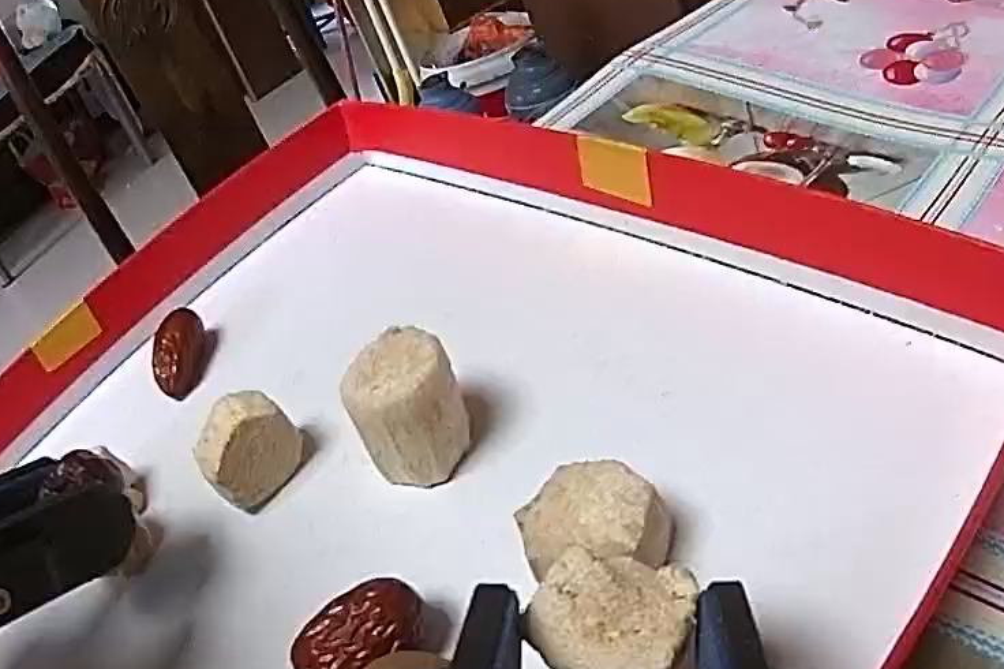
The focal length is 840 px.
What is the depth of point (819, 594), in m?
0.142
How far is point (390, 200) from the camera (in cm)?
27.9
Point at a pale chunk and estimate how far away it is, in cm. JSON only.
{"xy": [251, 445], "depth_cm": 18.2}
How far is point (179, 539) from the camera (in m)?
0.189
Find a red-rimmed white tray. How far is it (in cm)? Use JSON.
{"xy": [827, 378], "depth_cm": 17.7}
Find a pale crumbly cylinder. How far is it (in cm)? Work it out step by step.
Location: (599, 508)
Edge pixels: (519, 525), (666, 509)
Size in the image = √((666 − 519)² + (525 − 509)²) = 148 px
True size ≈ 2.6 cm
Distance from the camera = focal length × true size / size in the image = 840 × 2.6 / 148 = 14.8 cm
